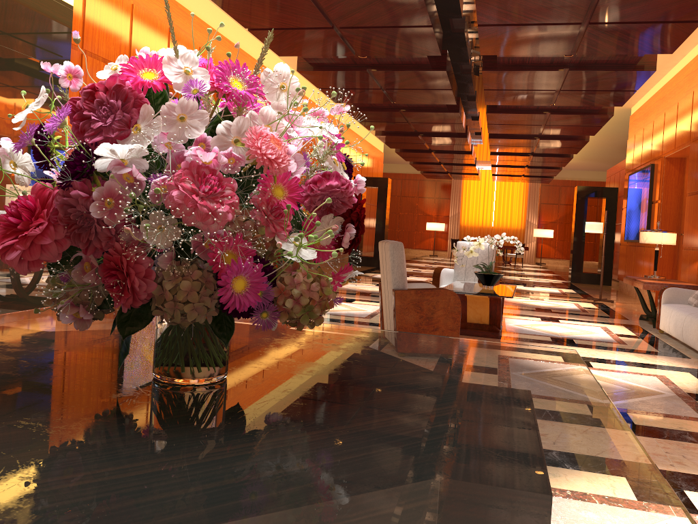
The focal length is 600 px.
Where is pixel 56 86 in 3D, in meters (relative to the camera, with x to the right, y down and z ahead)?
(-2.77, -1.43, 5.71)

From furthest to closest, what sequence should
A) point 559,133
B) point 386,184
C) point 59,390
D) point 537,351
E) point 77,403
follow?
point 386,184
point 559,133
point 537,351
point 59,390
point 77,403

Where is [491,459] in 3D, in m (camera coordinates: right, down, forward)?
(0.20, 0.31, 0.84)

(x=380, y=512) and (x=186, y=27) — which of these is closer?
(x=380, y=512)

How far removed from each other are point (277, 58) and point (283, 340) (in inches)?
414

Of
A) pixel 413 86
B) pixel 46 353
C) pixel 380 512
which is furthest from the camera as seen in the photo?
pixel 413 86

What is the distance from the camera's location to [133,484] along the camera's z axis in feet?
2.26

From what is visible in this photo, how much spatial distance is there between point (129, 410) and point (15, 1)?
17.8 ft

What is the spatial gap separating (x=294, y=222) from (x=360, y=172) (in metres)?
17.2

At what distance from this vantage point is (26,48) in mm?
5330

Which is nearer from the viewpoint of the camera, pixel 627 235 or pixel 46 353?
pixel 46 353

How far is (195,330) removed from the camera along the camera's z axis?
1103 mm

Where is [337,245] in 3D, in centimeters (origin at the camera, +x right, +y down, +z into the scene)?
(-2, 1, 110)

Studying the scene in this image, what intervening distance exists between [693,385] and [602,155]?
1831 centimetres

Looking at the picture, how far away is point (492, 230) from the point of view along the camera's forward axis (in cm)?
2733

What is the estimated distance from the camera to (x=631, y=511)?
70 centimetres

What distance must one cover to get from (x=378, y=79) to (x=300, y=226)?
8.07m

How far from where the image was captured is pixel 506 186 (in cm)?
2704

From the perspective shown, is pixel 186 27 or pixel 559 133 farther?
pixel 559 133

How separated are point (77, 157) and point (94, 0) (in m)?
6.20

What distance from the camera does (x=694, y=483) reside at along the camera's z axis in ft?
8.96

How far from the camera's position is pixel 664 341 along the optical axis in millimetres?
6807

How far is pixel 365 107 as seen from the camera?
37.8 ft
